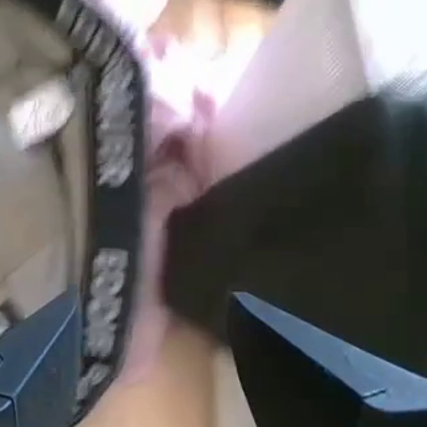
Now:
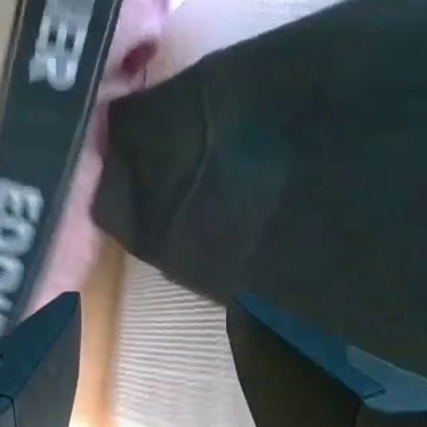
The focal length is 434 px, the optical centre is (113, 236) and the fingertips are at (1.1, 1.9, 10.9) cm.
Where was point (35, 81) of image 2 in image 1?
[104, 183]
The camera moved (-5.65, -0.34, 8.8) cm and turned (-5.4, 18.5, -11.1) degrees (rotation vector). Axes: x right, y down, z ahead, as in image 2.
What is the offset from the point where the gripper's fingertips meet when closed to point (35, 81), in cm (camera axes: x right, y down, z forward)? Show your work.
Same point in image 1: (104, 183)
Lens distortion: small
With the camera's turn undone = (104, 183) rotated by (5.4, -18.5, 11.1) degrees = (-27, 121)
Shift in x = -27 - 35 = -62 px
Pixels from centre = -27 - 113 = -140 px
Depth = (focal length * move right - pixels from centre * move ahead) / shift = (434 * (-5.65) - (-140) * 8.8) / (-62) = (-2452.1 - (-1232)) / (-62) = -1220.1 / (-62) = 19.7 cm
Right of the camera = (x - centre x) * depth / focal length = (35 - 113) * 19.7 / 434 = -3.5 cm
Down from the camera = (y - centre y) * depth / focal length = (81 - 236) * 19.7 / 434 = -7.0 cm
Offset = (right, down, depth) - fingertips = (-3.5, -7.0, 19.7) - (1.1, 1.9, 10.9) = (-4.6, -8.9, 8.8) cm
Is that point where the fingertips would close? no
